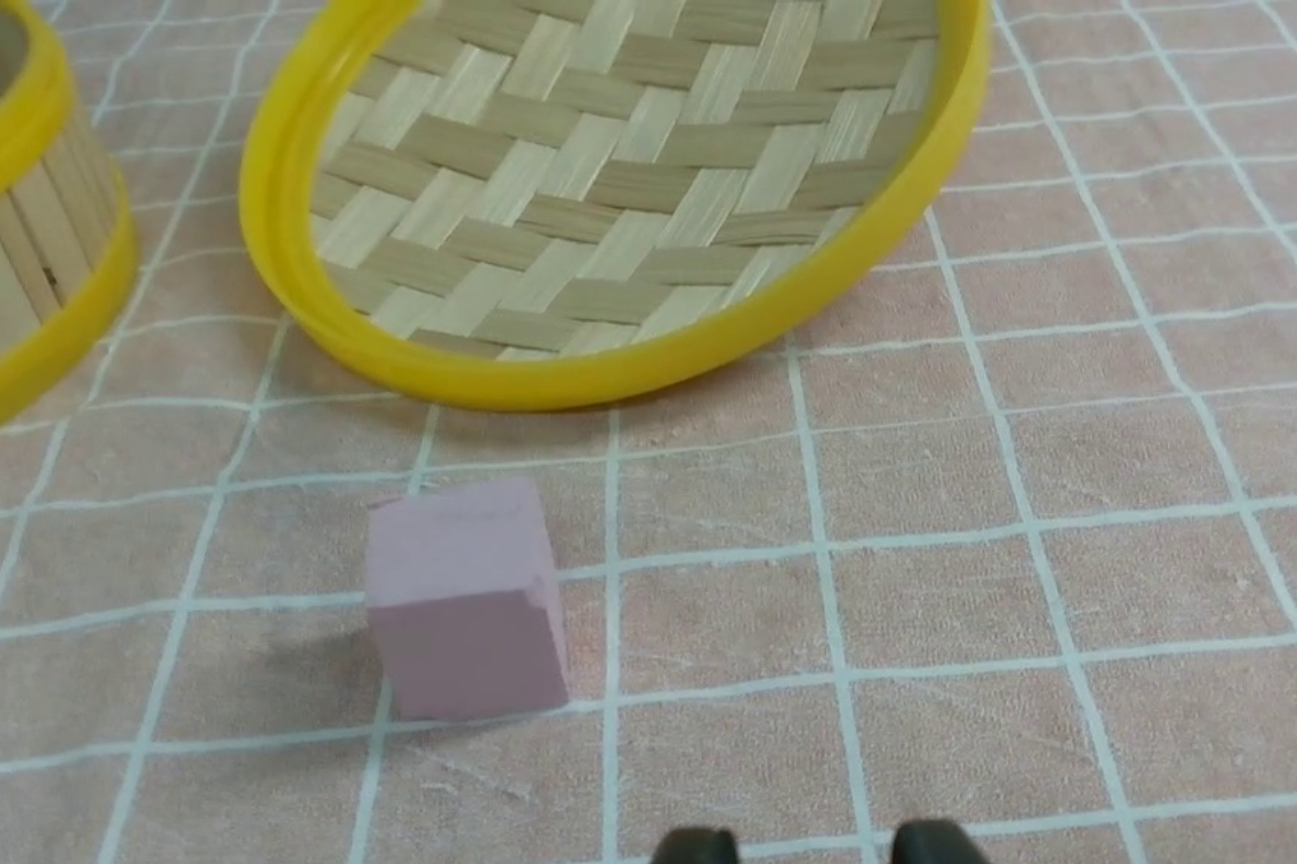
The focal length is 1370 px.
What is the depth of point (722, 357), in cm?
34.8
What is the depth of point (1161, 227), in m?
0.406
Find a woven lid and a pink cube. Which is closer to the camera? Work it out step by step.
Woven lid: at (597, 157), depth: about 41.9 cm
Pink cube: at (462, 586), depth: about 26.2 cm
Comparison: 26.2 < 41.9
Closer: pink cube
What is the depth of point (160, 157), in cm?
48.3
